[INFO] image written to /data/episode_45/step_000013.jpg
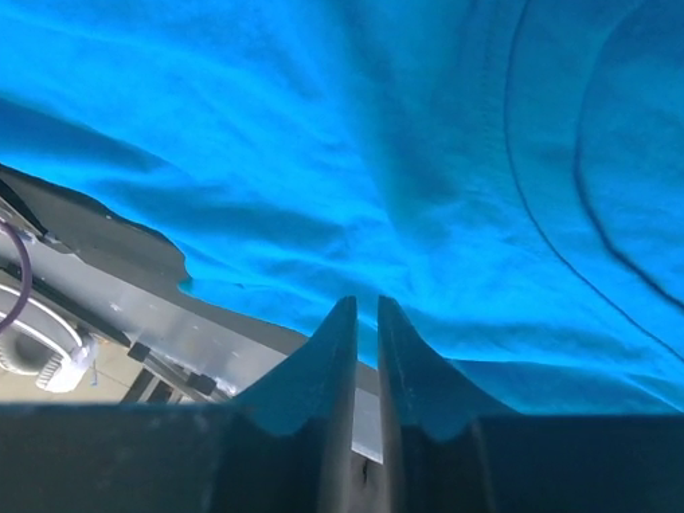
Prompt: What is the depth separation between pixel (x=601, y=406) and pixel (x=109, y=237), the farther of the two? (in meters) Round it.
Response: 0.15 m

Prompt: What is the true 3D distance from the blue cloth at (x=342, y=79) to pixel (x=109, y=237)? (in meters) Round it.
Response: 0.28 m

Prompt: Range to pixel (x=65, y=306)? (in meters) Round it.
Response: 0.74 m

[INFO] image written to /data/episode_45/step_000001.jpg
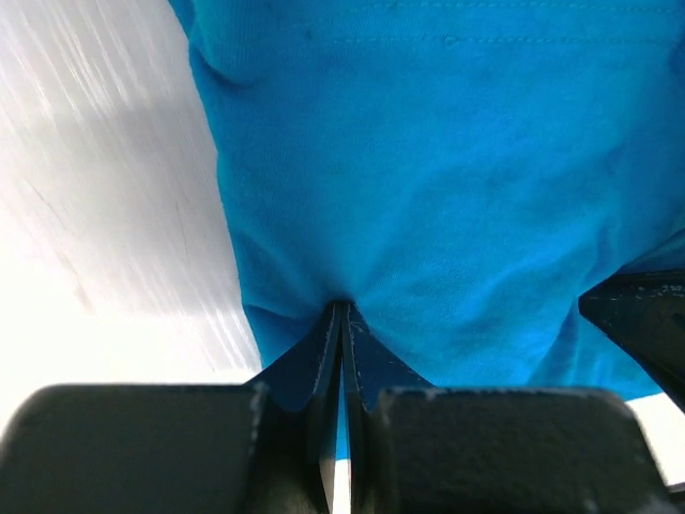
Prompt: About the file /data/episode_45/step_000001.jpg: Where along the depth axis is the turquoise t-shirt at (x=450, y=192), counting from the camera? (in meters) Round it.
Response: 0.13 m

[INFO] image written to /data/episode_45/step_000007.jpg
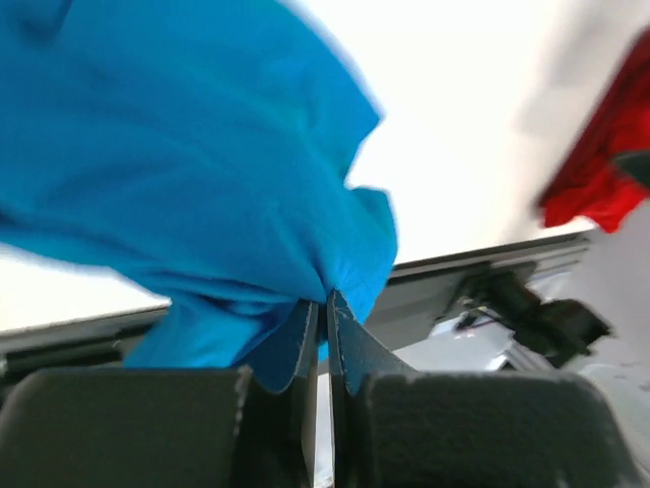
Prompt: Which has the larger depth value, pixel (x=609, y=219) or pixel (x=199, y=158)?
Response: Pixel (x=609, y=219)

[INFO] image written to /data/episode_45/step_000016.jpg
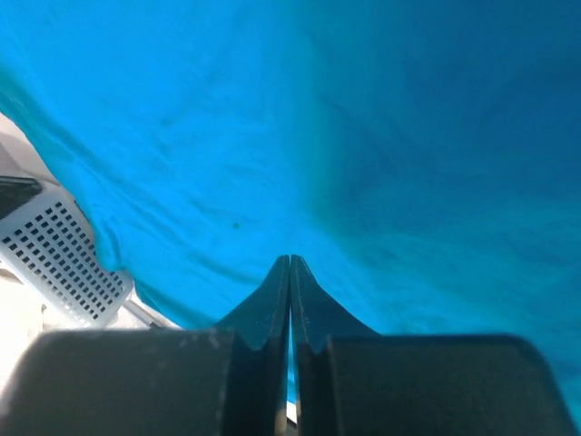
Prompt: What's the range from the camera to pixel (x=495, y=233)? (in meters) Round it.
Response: 0.11 m

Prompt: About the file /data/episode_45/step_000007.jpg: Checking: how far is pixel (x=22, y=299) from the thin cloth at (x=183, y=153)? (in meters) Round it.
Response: 0.15 m

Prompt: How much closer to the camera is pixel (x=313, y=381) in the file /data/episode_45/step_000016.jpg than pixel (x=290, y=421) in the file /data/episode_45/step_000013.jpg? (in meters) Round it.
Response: 0.02 m

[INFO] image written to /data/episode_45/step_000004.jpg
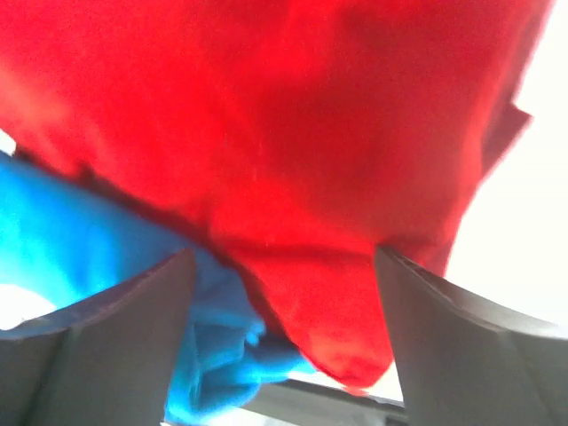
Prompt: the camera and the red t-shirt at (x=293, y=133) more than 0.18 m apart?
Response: No

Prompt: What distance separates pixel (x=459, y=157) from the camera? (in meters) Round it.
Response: 0.13 m

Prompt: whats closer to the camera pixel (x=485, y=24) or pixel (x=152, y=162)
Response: Pixel (x=485, y=24)

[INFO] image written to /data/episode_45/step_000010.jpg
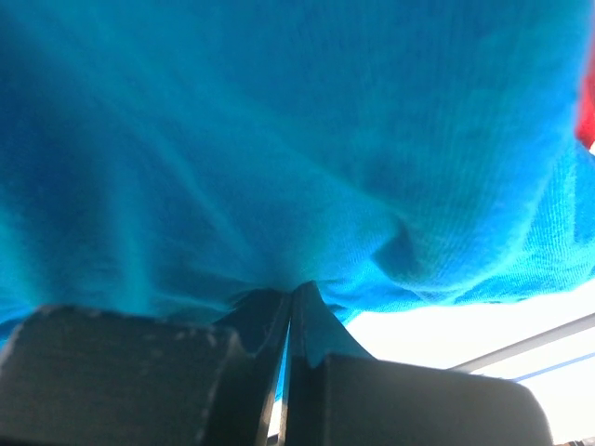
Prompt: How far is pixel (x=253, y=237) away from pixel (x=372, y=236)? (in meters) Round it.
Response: 0.04 m

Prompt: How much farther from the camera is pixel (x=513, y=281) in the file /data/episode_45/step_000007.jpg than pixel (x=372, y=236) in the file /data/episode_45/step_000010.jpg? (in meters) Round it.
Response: 0.46 m

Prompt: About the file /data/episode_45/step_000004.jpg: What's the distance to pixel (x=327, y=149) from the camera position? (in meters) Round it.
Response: 0.13 m

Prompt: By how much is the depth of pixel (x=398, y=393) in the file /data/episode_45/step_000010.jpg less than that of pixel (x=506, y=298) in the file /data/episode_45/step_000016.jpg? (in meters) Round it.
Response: 0.09 m

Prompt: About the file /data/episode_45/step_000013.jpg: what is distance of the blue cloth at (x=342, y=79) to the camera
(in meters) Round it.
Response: 0.13 m

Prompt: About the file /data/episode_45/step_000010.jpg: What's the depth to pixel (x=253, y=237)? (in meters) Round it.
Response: 0.11 m

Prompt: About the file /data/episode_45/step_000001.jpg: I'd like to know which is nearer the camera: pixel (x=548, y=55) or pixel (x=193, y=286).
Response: Pixel (x=548, y=55)

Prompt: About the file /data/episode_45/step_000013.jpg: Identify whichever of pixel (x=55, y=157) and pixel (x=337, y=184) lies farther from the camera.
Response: Pixel (x=55, y=157)

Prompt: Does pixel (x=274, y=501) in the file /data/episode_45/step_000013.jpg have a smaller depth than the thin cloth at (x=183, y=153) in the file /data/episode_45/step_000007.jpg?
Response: Yes

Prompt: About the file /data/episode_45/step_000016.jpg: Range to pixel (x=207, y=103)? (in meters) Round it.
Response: 0.16 m

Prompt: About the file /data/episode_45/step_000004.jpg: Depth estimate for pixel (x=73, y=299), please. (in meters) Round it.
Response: 0.14 m

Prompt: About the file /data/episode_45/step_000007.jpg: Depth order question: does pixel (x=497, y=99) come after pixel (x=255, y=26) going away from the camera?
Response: Yes

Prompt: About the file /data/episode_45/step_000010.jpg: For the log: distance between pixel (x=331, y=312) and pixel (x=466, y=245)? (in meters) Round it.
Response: 0.05 m

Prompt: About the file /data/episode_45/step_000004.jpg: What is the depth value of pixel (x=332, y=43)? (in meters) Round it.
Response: 0.11 m

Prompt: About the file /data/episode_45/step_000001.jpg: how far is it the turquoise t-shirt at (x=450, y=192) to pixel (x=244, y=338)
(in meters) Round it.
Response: 0.09 m

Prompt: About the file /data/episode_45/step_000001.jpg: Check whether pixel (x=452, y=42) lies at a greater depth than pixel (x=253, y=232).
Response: No

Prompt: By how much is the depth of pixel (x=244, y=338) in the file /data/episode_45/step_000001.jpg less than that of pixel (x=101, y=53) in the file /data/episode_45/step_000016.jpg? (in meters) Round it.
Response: 0.03 m

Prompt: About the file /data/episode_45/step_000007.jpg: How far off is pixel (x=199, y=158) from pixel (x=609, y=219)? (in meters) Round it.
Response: 0.54 m

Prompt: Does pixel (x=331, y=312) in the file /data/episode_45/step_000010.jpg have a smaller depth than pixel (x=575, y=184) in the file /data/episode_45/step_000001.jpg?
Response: Yes

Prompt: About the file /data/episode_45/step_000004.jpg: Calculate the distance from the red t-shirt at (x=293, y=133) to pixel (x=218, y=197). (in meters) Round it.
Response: 0.04 m

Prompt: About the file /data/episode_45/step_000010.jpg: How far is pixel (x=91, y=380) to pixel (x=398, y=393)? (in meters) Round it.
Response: 0.03 m

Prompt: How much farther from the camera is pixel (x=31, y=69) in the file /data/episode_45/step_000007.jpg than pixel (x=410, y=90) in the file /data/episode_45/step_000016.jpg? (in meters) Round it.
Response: 0.05 m

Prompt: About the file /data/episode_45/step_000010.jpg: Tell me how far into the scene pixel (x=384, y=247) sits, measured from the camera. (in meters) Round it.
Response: 0.12 m

